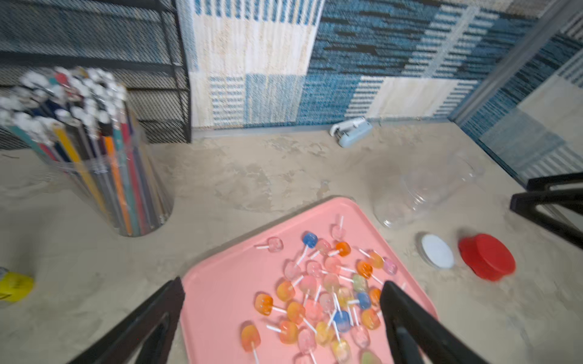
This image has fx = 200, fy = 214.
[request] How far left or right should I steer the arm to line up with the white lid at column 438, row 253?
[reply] I'd say 26.1 centimetres right.
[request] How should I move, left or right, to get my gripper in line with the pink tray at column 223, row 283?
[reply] Should be left.
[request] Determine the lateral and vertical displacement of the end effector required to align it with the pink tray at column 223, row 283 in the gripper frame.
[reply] The gripper should go 7.6 centimetres left and 15.0 centimetres down.
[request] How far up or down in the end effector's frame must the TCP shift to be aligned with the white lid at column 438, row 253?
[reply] For the arm to point straight at the white lid at column 438, row 253, its up/down shift in gripper coordinates is 17.2 centimetres down.
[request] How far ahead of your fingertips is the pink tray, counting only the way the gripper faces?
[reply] Approx. 11.7 centimetres.
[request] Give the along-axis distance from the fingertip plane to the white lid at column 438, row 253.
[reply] Looks like 18.6 centimetres.
